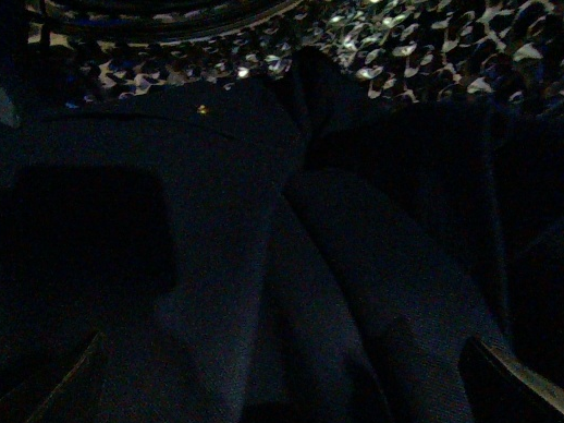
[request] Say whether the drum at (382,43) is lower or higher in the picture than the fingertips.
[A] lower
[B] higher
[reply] B
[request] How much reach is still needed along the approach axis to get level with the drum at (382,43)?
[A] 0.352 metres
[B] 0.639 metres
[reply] A
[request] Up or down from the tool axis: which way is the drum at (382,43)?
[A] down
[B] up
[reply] B
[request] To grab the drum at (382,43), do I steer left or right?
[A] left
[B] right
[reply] B
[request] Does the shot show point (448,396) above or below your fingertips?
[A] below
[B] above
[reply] A
